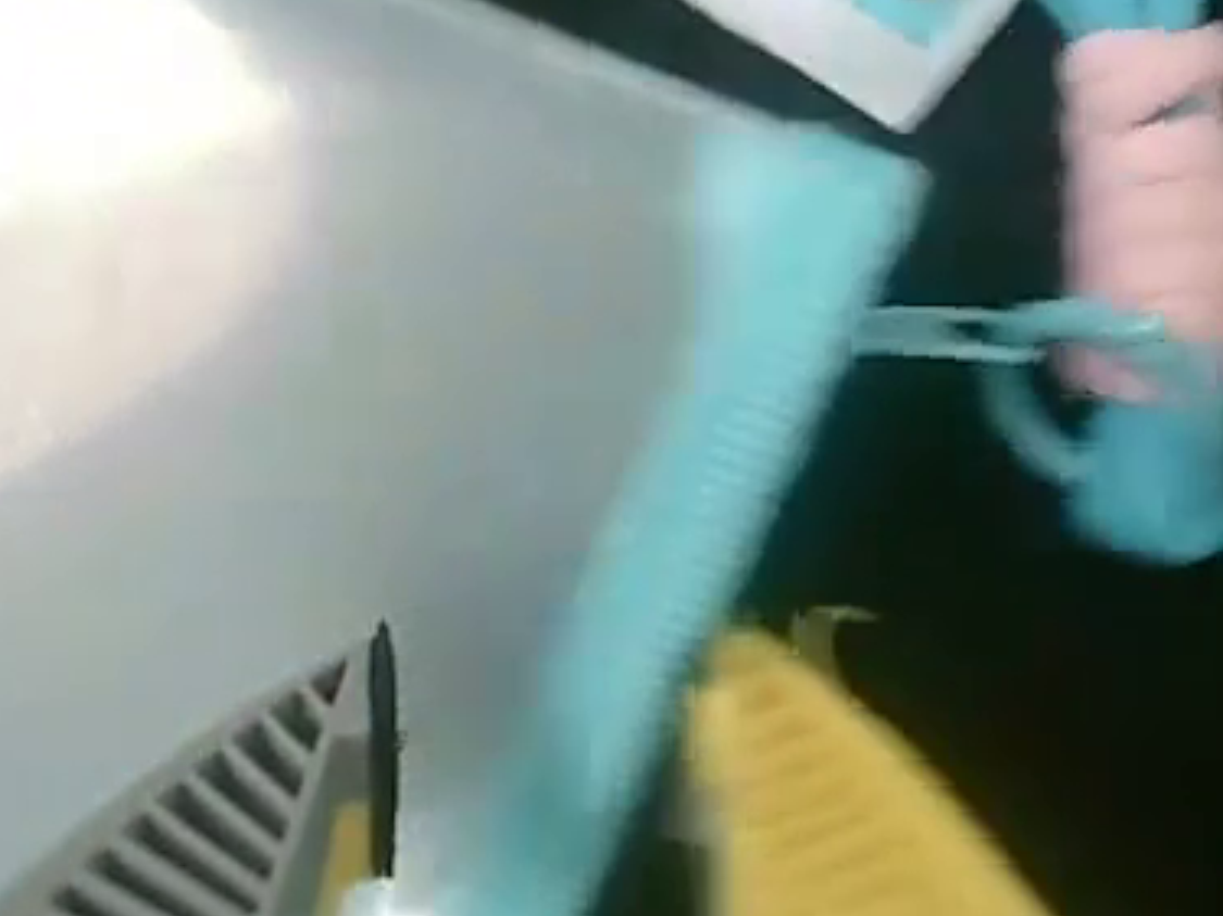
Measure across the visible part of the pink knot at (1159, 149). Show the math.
Actual size ≈ 3.1 cm
Endpoints: (1150, 29), (1174, 334)
Apparent size = √((1174 − 1150)² + (334 − 29)²) = 306 px
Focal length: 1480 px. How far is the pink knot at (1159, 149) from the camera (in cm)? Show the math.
Distance from the camera = focal length × actual size / apparent size = 1480 × 3.1 / 306 = 15.0 cm
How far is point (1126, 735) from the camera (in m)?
0.152
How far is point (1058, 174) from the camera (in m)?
0.153
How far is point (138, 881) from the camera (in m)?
0.097
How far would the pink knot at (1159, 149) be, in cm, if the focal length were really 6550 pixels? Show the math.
Distance from the camera = focal length × actual size / apparent size = 6550 × 3.1 / 306 = 66.4 cm
